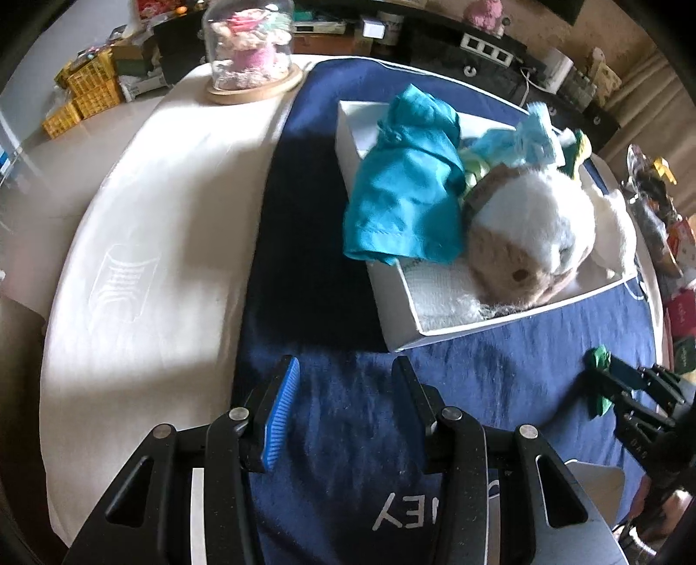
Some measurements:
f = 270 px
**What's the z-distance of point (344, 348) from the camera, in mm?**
Approx. 146 millimetres

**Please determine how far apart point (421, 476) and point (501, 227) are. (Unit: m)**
Approx. 0.140 metres

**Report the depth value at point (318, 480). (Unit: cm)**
Approx. 12.1 centimetres

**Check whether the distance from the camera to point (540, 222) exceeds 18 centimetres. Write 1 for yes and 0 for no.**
0

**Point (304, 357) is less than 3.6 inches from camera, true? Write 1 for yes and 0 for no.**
0

